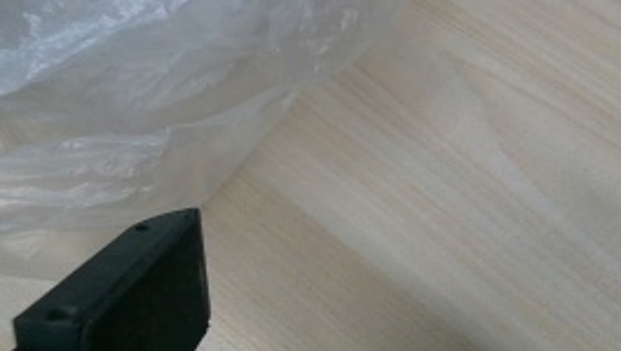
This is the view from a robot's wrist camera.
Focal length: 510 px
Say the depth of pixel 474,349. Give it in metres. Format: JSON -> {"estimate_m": 0.136}
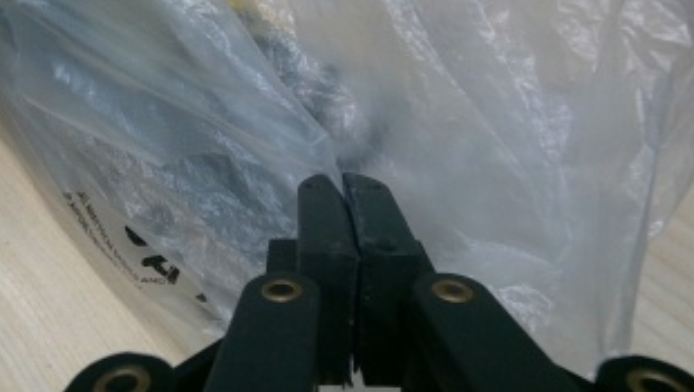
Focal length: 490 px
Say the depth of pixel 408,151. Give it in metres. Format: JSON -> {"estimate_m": 0.191}
